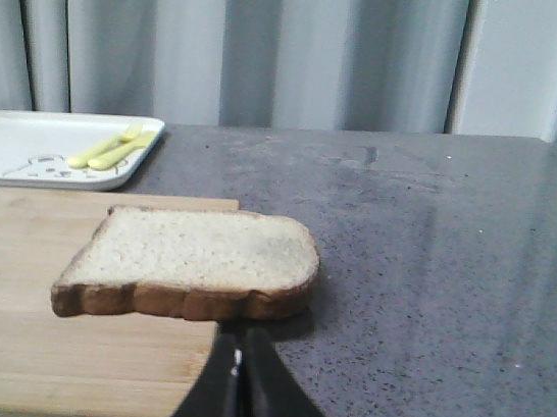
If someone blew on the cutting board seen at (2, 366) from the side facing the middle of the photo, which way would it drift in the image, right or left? left
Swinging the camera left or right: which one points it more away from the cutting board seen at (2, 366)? right
